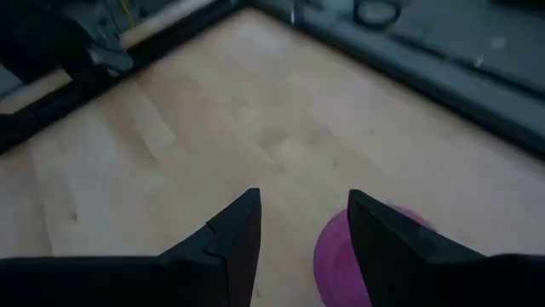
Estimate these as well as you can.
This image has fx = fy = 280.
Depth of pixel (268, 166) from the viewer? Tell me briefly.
Roughly 0.379m.
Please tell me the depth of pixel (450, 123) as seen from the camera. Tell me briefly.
About 0.363m.
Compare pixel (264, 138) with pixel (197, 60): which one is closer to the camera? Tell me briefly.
The closer one is pixel (264, 138).
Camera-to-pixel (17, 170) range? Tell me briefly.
Somewhere near 0.473m.
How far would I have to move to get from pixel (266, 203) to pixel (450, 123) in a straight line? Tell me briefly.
Approximately 0.264m.
